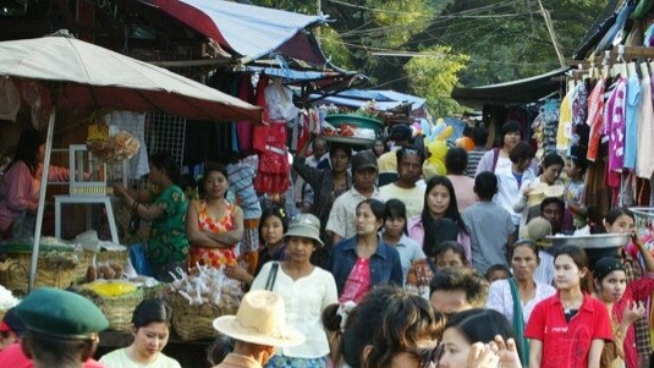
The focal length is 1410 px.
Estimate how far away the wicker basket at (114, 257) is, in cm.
1085.9
